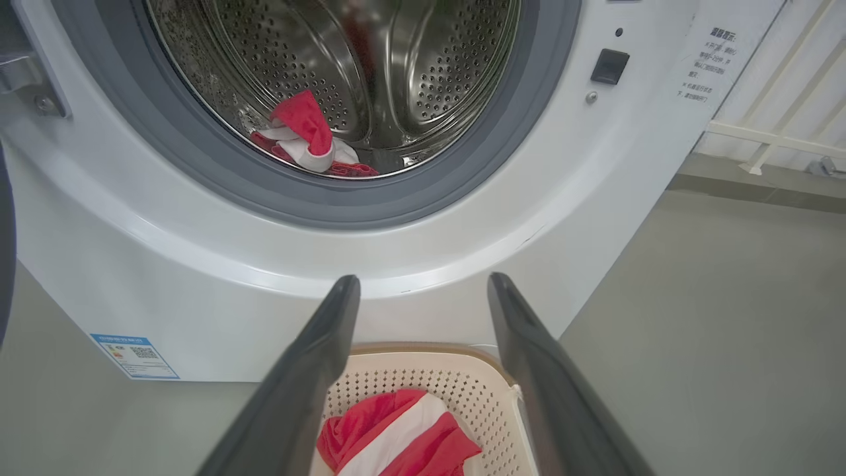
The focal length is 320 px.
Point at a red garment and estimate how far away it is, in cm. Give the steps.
Location: (298, 110)
Endpoints: (288, 99), (316, 154)
Size in the image = sqrt((316 - 288)^2 + (154 - 99)^2) = 62 px
Physical size: about 5.8 cm
Depth = focal length * physical size / size in the image = 320 * 5.8 / 62 = 29.9 cm
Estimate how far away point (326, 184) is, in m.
0.294
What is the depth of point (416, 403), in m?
0.385
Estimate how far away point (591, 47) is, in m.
0.208
